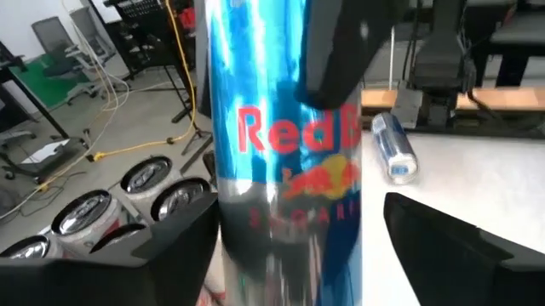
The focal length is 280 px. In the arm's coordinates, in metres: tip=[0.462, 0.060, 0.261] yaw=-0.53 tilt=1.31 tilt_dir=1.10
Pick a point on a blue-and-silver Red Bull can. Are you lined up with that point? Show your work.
Blue-and-silver Red Bull can: at (285, 161)
Spot straight below the gripper: (300, 203)
Error right in the image: about 0.000 m
Error up in the image: about -0.016 m, after correcting for the viewing angle (in raw pixels, the point is above the landing spot)
Image right, in the arm's axes = (cos(yaw), sin(yaw)) = (cos(-0.53), sin(-0.53)) = (0.863, -0.506)
Image up, in the arm's axes = (-sin(yaw), cos(yaw)) = (0.506, 0.863)
Move = error right * image right + error up * image up = 0.000 * (0.863, -0.506) + (-0.016) * (0.506, 0.863) = (-0.008, -0.014) m
Target = tip + move = (0.462, 0.060) + (-0.008, -0.014) = (0.454, 0.046) m
Distance to move = sqrt((-0.008)^2 + (-0.014)^2) = 0.016 m
Lined up (within 0.02 m)? 0.016 < 0.02, so yes
